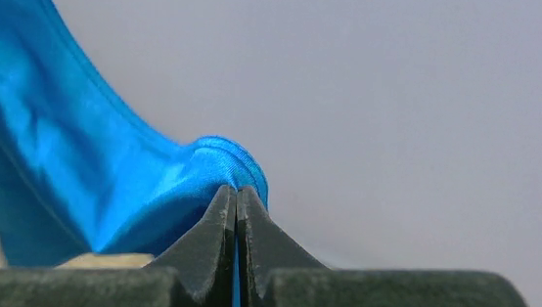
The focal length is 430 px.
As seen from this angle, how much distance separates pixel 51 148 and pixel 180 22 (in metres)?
0.355

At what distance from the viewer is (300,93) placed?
525 mm

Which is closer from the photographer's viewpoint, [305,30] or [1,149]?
[1,149]

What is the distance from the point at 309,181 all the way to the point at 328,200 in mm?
41

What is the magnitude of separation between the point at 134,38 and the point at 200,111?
0.136 meters

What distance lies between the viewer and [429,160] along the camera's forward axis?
0.514 metres

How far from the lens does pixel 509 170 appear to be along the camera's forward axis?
0.482 m

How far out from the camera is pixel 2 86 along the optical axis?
219 mm

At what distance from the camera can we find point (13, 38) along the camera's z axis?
22.7cm

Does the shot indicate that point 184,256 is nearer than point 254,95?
Yes

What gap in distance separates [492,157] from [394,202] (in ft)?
0.451

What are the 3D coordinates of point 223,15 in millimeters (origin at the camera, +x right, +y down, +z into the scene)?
(-57, -165, 502)

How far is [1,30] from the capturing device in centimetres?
22.6

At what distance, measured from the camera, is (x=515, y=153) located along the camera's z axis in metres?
0.468

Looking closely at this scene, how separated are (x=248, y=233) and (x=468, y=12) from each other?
390 millimetres

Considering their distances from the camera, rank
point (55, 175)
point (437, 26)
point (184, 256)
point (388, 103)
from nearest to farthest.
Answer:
point (184, 256)
point (55, 175)
point (437, 26)
point (388, 103)

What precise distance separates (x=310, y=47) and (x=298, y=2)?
52 millimetres

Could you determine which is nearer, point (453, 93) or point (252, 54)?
point (453, 93)

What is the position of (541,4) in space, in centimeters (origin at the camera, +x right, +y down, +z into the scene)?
(23.3, -12.9, 38.0)

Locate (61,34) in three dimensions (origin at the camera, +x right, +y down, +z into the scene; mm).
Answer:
(-120, -68, 233)

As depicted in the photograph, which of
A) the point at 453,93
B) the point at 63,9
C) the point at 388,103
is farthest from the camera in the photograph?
the point at 63,9

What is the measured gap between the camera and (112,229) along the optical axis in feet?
0.663

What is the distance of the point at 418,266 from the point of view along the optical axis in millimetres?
633
